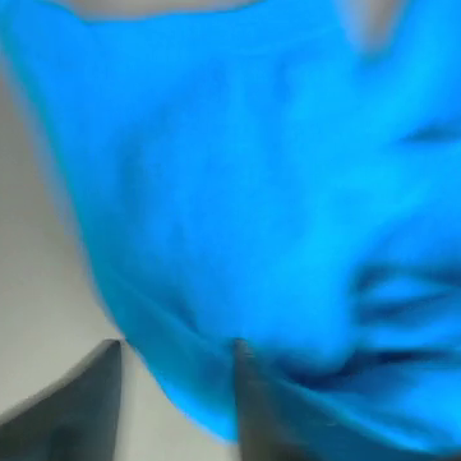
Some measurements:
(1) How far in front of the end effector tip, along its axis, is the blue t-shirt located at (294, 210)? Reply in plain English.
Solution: I'd say 0.085 m.
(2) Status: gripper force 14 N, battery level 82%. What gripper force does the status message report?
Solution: 14 N
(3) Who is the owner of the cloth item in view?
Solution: The photo cannot show that.
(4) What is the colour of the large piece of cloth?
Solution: The cloth is bright blue.
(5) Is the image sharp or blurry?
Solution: It is blurry.
